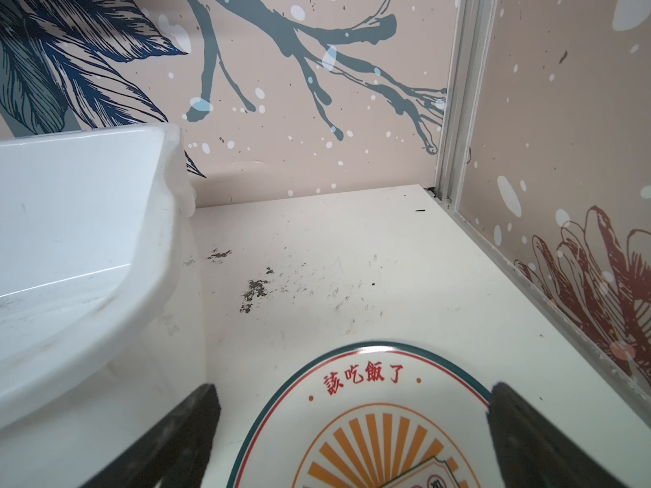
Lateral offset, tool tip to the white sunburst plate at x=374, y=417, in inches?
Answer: 0.7 in right
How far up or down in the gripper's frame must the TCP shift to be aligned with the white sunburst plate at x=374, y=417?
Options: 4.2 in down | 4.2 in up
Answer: 4.2 in down
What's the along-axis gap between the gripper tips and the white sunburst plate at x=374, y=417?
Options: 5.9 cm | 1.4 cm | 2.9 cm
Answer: 5.9 cm
